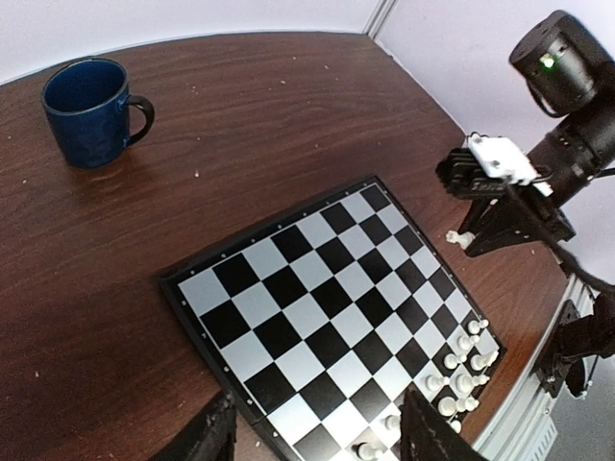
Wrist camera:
* **Euclidean the surface at [271, 260]–the surface at [163, 133]:** 0.203 m.
* **distance the surface at [393, 37] to the surface at [151, 366]:** 0.803 m.
* **distance the surface at [409, 223] to the surface at [99, 318]:** 0.342 m.
* **camera-to-surface at [393, 37] distance:** 0.665 m.
